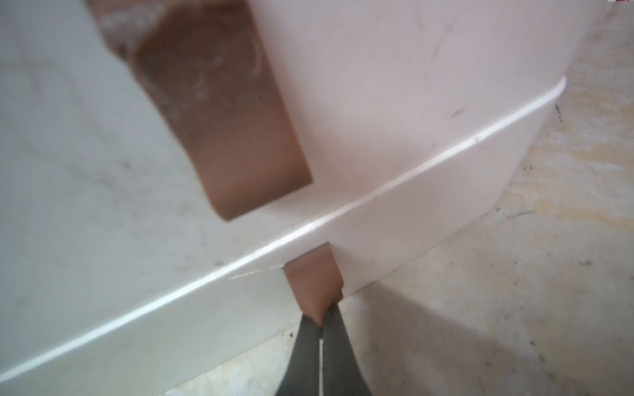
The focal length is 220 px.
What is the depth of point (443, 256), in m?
0.134
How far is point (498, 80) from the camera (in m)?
0.067
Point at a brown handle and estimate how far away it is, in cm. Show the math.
Position in the image: (190, 48)
Endpoints: (159, 110), (267, 61)
Span in the image = √((267 − 159)² + (110 − 61)²) = 119 px
Real span ≈ 2.0 cm
Distance from the camera = focal length × real span / span in the image = 220 × 2.0 / 119 = 3.7 cm
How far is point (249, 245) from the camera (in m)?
0.070
